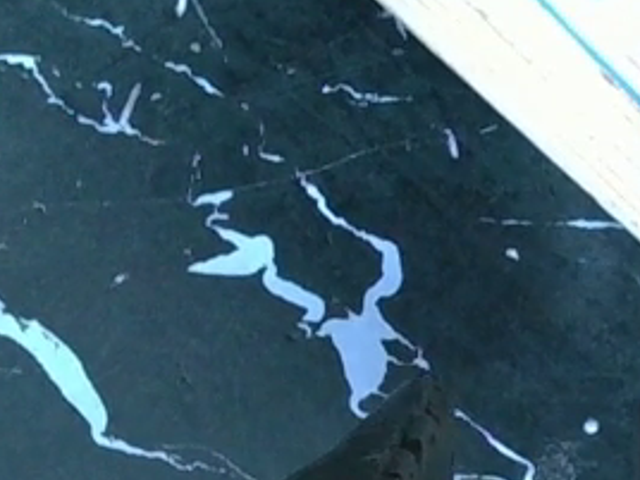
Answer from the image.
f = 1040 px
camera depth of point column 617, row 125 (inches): 5.4
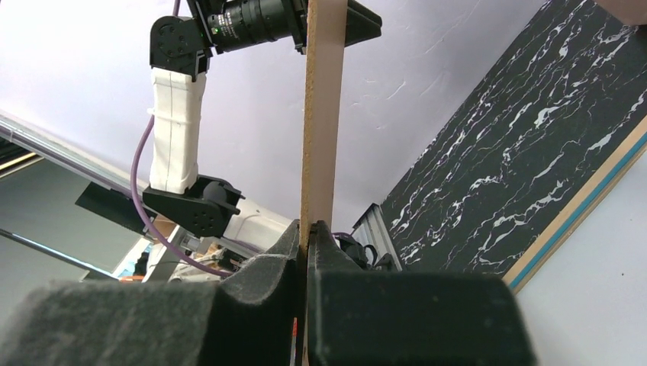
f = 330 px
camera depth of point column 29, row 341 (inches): 1.2
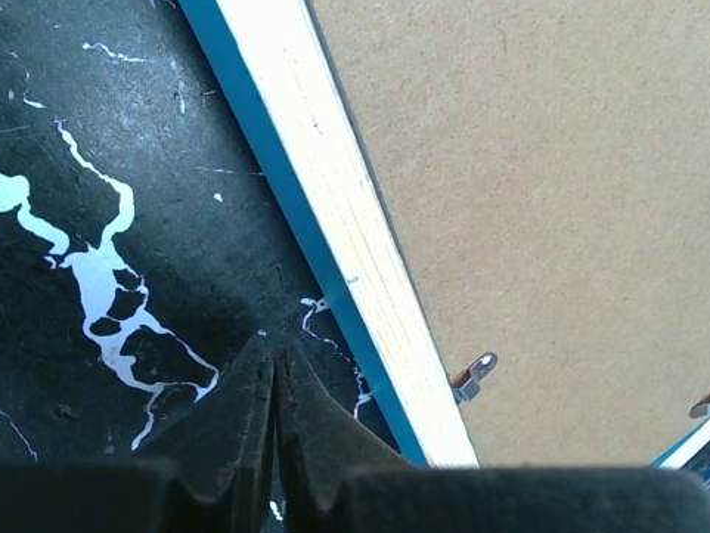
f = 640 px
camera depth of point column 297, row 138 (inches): 5.1
